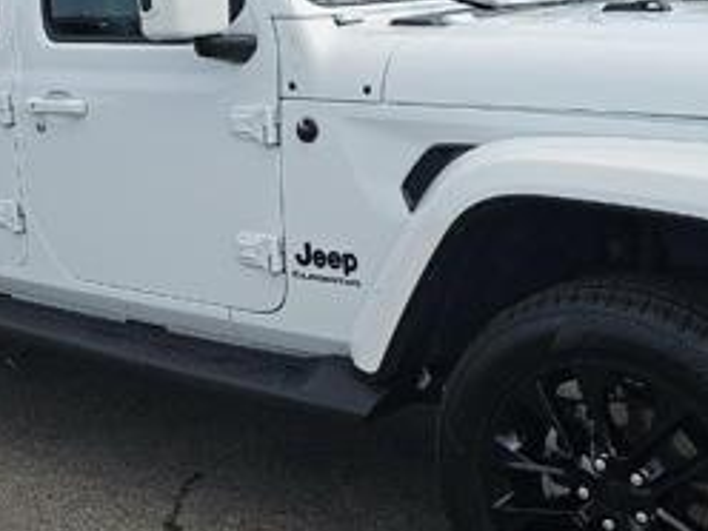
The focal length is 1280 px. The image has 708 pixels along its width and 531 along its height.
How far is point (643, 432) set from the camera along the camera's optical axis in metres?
2.65

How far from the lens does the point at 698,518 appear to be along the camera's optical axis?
8.79 ft

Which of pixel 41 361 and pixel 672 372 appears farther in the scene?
pixel 41 361

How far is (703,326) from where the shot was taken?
2.50 metres

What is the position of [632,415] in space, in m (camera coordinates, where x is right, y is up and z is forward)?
(0.58, -0.31, 2.68)

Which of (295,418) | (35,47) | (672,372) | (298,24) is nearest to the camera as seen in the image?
(672,372)

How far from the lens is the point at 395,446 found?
416cm

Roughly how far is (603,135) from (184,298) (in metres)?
1.34

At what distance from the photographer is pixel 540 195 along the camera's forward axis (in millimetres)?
2592

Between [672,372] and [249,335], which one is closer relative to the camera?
[672,372]

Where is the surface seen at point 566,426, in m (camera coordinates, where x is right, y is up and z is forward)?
(0.45, -0.34, 2.73)

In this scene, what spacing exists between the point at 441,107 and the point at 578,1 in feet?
3.31

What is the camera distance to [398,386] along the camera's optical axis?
3.09 m

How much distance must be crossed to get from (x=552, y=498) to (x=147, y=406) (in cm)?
211

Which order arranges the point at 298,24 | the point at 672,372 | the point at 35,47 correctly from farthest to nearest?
the point at 35,47 > the point at 298,24 > the point at 672,372

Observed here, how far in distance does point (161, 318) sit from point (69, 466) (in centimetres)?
77

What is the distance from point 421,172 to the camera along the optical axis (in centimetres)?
297

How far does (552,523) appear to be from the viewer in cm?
286

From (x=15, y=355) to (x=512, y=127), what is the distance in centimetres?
305

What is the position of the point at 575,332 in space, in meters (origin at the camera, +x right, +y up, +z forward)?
(0.45, -0.14, 2.61)

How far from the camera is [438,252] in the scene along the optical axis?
2795 mm

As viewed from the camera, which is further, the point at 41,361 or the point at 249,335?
the point at 41,361

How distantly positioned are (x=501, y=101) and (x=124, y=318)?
4.78 ft
